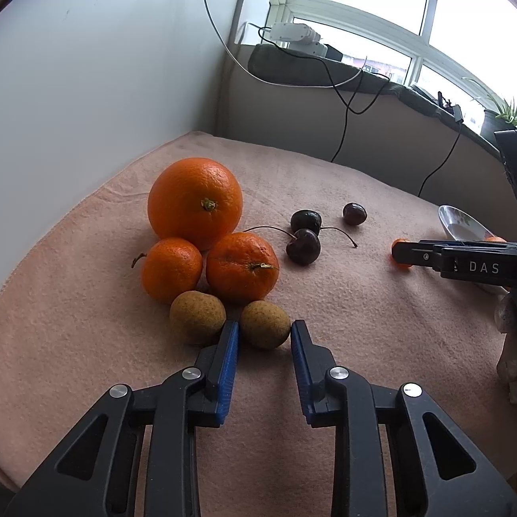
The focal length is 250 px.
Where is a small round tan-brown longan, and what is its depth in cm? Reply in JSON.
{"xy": [264, 323], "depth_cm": 11.3}
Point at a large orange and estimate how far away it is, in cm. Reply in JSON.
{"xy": [195, 201], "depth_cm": 12.7}
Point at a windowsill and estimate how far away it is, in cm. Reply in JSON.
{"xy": [269, 63], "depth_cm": 36.7}
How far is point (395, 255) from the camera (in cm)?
19.4
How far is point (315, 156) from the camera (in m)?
0.48
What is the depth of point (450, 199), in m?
0.48
